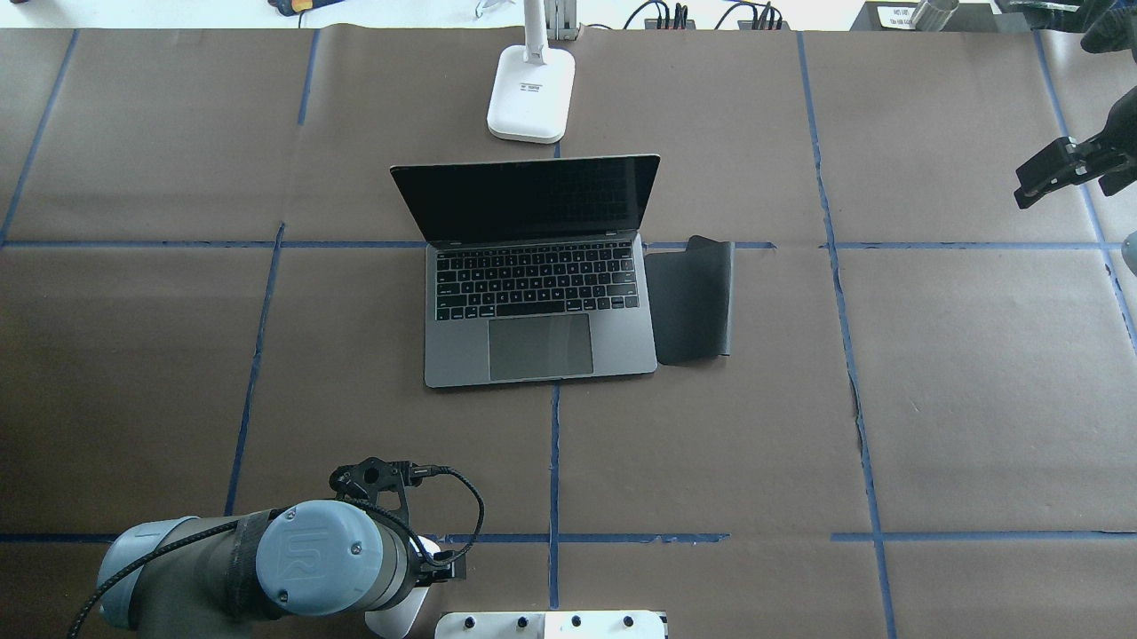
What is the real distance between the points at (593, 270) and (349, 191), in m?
0.387
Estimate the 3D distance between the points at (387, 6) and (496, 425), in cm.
87.7
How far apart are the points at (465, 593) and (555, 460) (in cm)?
18.8
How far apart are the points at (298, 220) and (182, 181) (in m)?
0.199
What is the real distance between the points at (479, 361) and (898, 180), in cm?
68.4
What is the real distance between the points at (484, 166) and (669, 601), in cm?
64.7
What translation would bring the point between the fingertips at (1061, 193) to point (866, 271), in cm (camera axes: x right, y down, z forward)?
-10.0, 6.5, 22.7
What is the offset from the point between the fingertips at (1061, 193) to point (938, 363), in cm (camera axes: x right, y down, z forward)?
-2.7, 19.3, 17.7
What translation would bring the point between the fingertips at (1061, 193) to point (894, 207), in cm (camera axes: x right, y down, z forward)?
-4.0, -3.4, 26.7
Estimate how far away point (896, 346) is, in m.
0.849
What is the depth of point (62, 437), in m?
0.791
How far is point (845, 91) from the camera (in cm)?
99.2
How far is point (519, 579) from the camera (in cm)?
73.8
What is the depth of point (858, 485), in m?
0.785
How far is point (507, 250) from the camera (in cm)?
88.4
